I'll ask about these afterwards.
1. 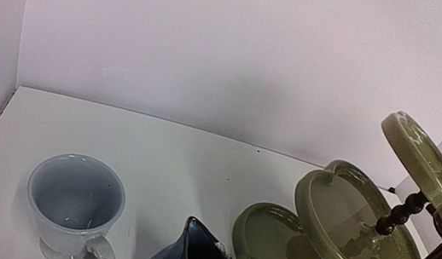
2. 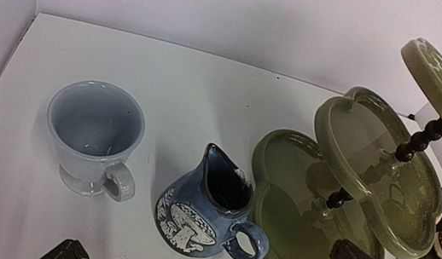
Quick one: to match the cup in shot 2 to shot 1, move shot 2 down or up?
down

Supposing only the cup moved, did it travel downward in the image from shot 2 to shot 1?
yes

